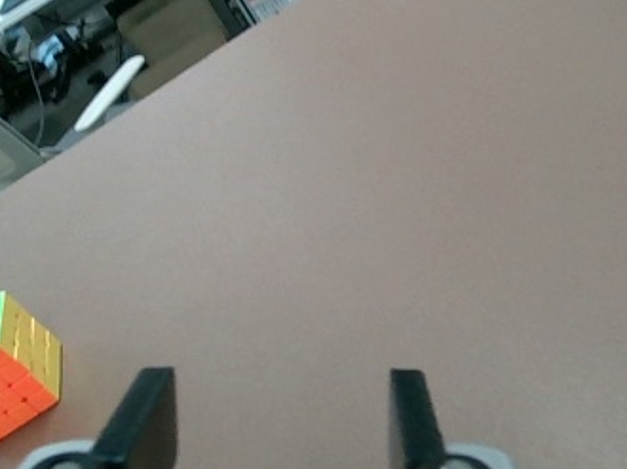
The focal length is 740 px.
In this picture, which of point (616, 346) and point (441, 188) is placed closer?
point (616, 346)

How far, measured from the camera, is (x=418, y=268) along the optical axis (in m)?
0.41

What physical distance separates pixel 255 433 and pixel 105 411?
11.9cm

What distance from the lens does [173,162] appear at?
649 millimetres

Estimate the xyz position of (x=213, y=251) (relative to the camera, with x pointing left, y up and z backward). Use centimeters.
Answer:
(6.9, -1.1, -51.9)

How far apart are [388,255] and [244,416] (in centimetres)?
11.8

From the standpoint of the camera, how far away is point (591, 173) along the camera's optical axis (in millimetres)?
390

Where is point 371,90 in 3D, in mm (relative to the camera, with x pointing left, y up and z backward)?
(-45, 113, -568)

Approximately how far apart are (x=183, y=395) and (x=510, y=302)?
0.630ft

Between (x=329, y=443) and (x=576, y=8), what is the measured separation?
34.8 cm

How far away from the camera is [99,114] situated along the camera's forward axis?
1259mm

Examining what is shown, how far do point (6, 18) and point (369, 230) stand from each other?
5.145ft

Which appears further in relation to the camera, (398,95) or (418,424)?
(398,95)

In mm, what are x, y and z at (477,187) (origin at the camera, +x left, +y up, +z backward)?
(-96, 28, -428)

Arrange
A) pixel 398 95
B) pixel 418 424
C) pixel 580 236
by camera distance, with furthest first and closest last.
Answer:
pixel 398 95 → pixel 580 236 → pixel 418 424

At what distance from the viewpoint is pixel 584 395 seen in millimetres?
307

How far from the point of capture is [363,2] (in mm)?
696

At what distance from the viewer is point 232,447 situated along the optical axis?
385mm

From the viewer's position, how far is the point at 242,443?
385 mm

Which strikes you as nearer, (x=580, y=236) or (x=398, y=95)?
(x=580, y=236)

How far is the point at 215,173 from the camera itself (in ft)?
1.96

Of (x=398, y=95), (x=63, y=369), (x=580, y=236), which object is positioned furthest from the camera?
(x=398, y=95)

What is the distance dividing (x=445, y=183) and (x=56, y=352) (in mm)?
289
